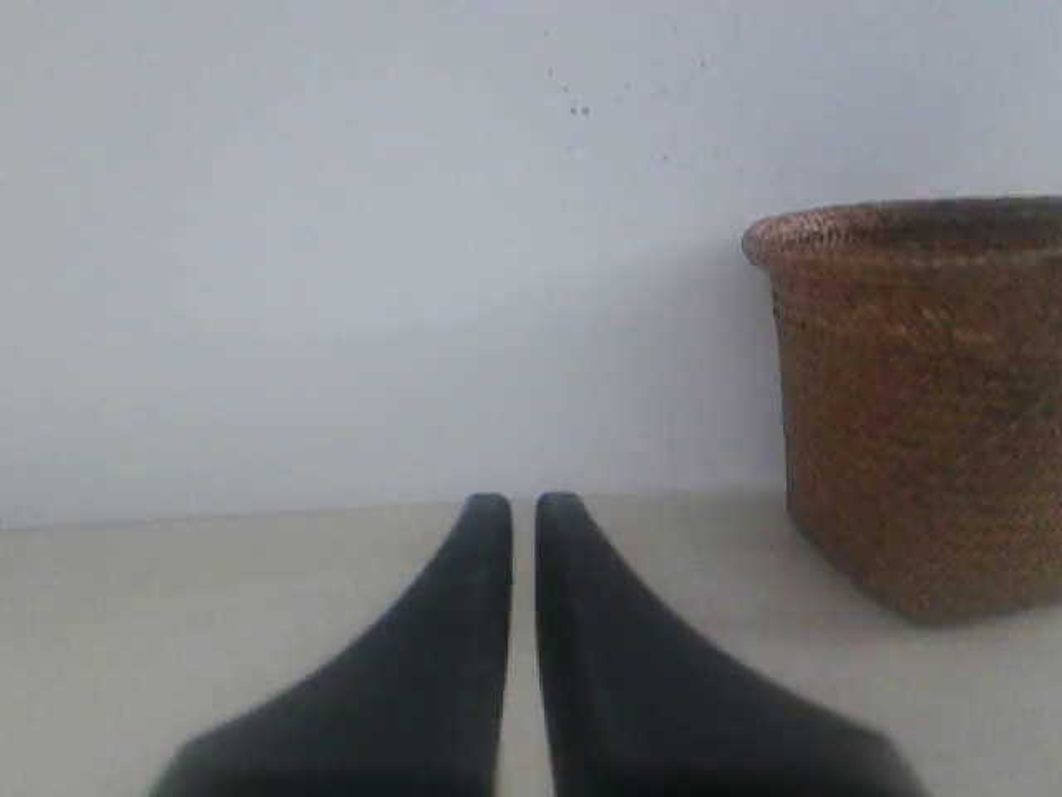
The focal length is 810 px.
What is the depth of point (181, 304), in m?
0.65
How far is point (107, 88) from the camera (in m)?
0.60
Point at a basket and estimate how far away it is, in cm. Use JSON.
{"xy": [921, 399], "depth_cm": 46.1}
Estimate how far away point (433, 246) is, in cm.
63.6
